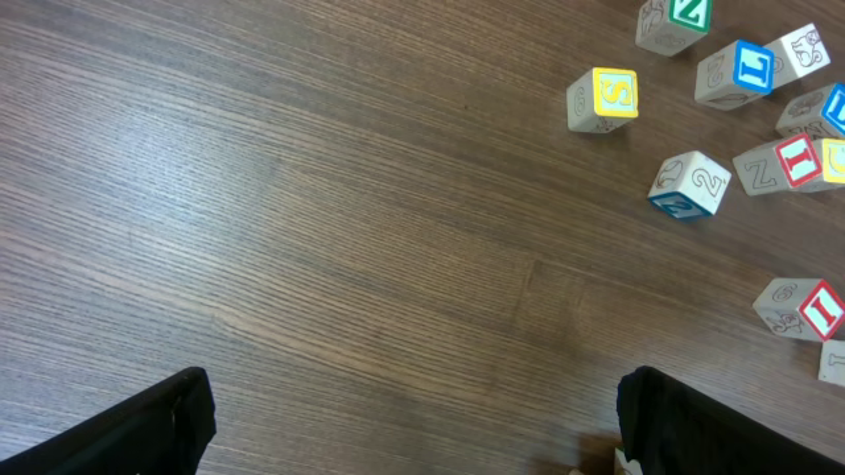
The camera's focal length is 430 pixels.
Fingers open to 59 millimetres. Is the yellow-faced cube at (602, 98) too wide for them? Answer: No.
The red-faced cube at (799, 308) is the destination. Which way should the yellow-faced cube at (602, 98) be pushed: left or right? Answer: Right.
Which way, up or down in the image, would the blue-faced cube at (691, 182) have to slide to end up at the yellow-faced cube at (602, 98)? Answer: Up.
Using the red-faced cube at (799, 308) as the origin, is the blue-faced cube at (691, 182) up or down along the image's vertical axis? Answer: Up.
